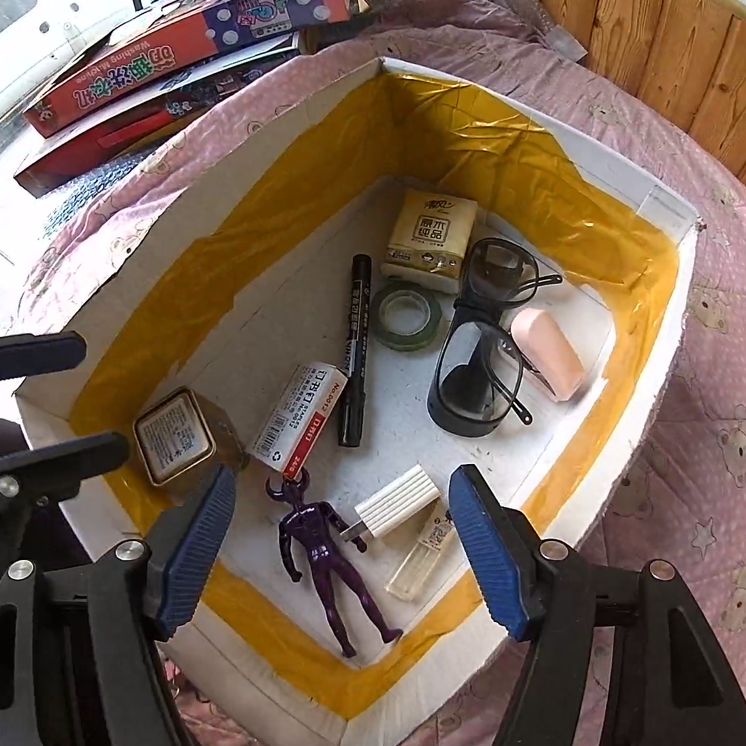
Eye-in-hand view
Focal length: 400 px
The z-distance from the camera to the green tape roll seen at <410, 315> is 26.1 centimetres.
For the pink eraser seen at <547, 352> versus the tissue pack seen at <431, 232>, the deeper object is the tissue pack.
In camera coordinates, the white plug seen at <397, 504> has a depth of 20.4 centimetres.
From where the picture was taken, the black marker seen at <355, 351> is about 25.0 centimetres away.
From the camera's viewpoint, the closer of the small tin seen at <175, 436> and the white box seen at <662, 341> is the white box.
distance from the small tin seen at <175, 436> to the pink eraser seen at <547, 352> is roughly 21.5 centimetres
